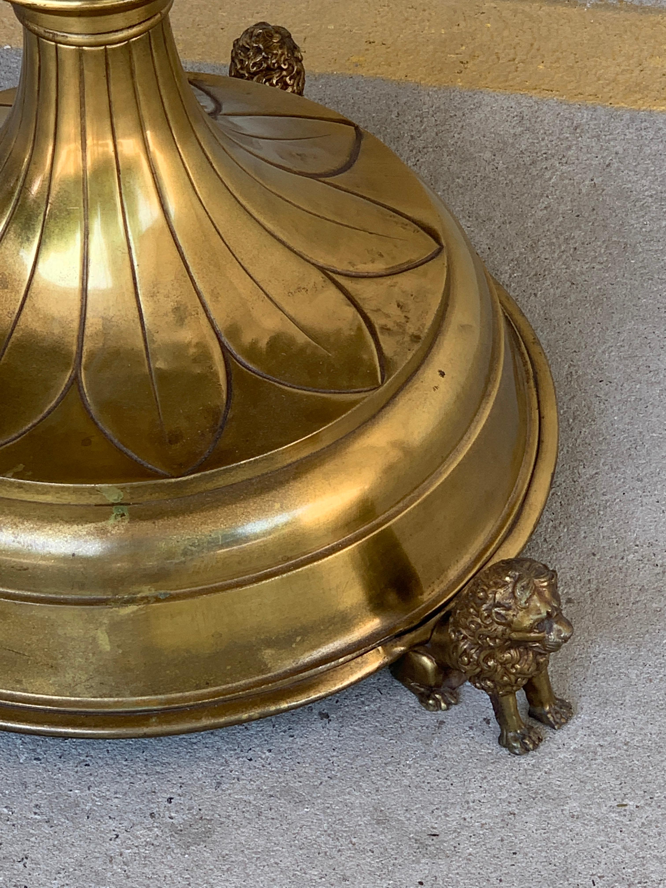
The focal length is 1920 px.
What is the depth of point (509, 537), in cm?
85.2
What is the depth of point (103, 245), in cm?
78.2
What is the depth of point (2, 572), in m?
0.767
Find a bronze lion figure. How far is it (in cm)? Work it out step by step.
Pixel: (497, 650)
Opposite edges: (446, 709), (535, 561)
Span in pixels = sqrt((535 - 446)**2 + (709 - 561)**2) = 173 px
Actual span ~ 7.0 cm
Distance from the camera = focal length * actual span / span in pixels = 1920 * 7.0 / 173 = 77.7 cm
